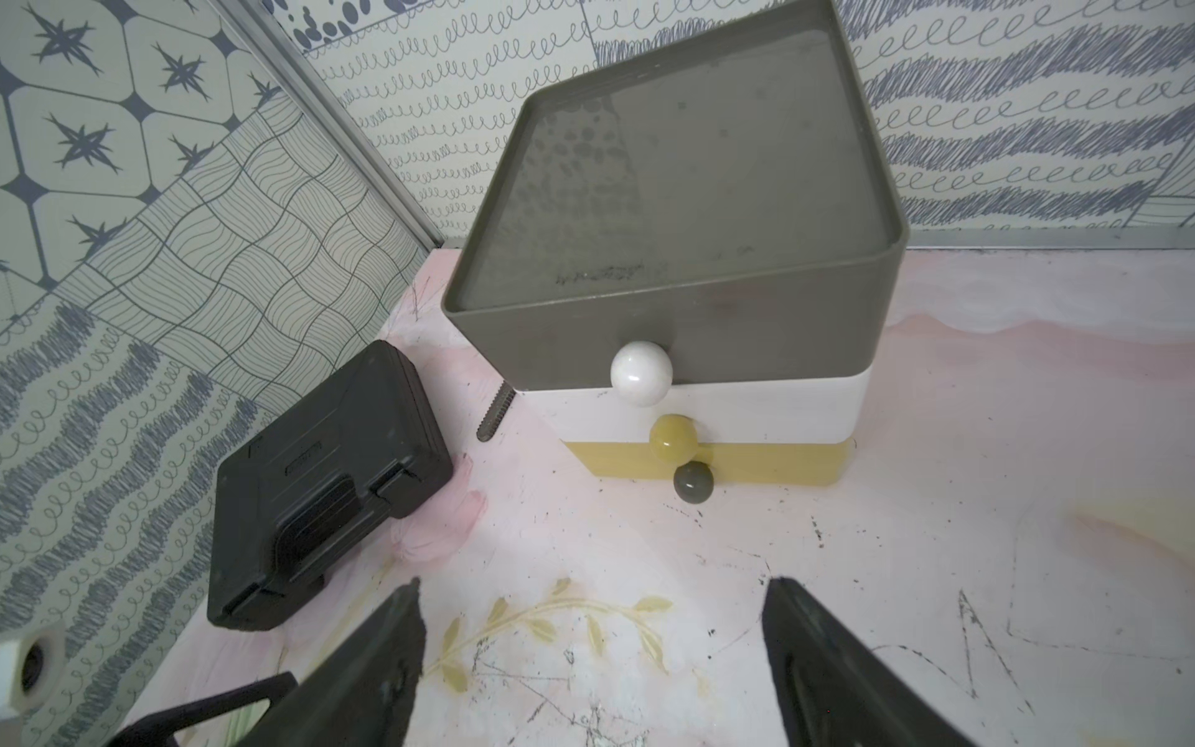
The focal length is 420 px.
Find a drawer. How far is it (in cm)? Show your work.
Location: (678, 311)
Endpoints: (444, 311), (887, 168)
Span in pixels = sqrt((887 - 444)**2 + (311 - 168)**2) = 466 px
True span ~ 20.0 cm
Distance = focal length * true span / span in pixels = 420 * 20.0 / 466 = 18.0 cm
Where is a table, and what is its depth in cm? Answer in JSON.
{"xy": [1002, 452], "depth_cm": 27.8}
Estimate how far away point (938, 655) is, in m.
0.24
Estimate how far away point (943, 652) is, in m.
0.24
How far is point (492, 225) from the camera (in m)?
0.25
